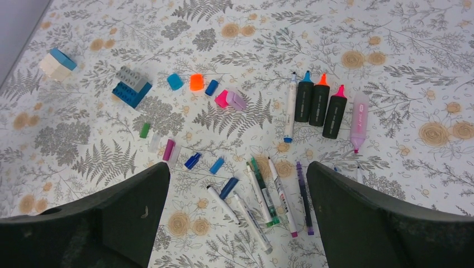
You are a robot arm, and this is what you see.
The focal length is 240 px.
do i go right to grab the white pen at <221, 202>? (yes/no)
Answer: no
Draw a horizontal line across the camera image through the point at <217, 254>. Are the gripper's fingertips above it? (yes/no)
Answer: yes
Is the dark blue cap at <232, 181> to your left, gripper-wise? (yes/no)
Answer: yes
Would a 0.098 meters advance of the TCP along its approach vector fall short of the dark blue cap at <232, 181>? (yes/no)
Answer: yes
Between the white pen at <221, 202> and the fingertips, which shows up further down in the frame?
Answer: the white pen at <221, 202>
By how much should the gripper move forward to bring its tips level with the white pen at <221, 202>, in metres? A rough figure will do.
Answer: 0.09 meters
